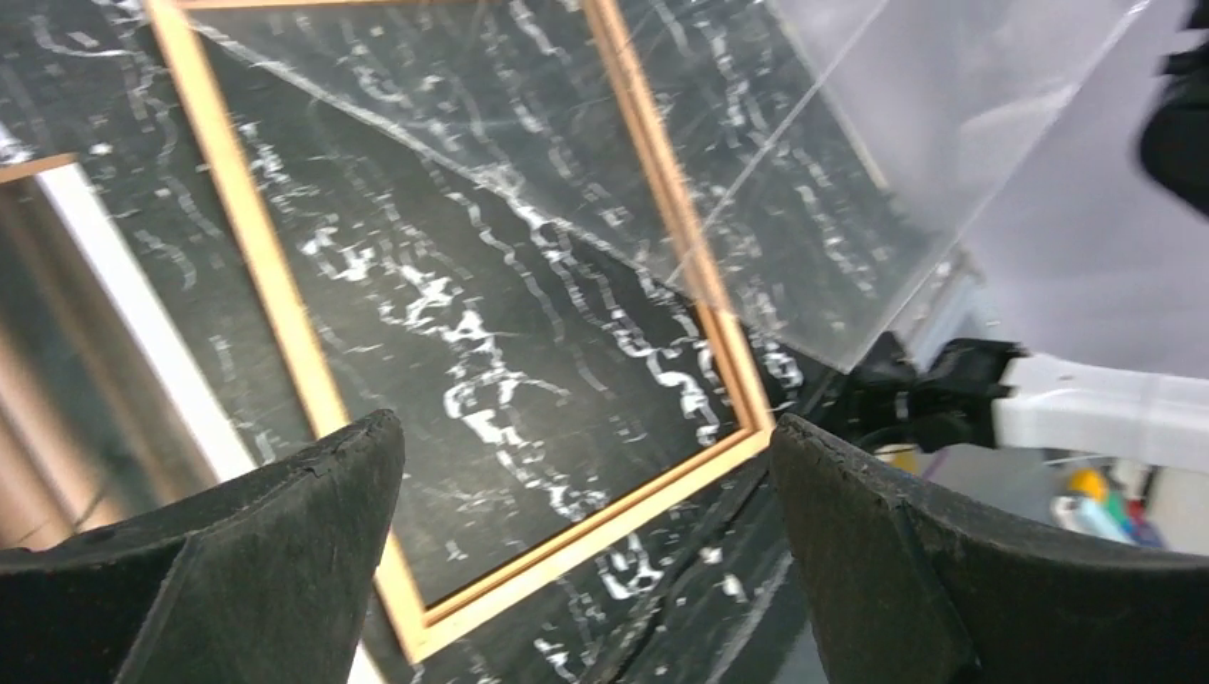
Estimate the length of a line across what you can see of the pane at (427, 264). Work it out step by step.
True size ≈ 22.0 cm
Edge pixels: (310, 311), (583, 202)
Apparent size = √((583 - 310)² + (311 - 202)²) = 294 px
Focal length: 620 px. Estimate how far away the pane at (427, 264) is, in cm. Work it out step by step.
Depth = focal length · true size / apparent size = 620 · 22.0 / 294 = 46.4 cm
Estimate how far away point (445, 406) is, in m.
0.414
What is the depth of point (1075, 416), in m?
0.440
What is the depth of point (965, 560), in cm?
7.1
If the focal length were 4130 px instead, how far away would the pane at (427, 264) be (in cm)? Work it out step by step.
Depth = focal length · true size / apparent size = 4130 · 22.0 / 294 = 309.0 cm
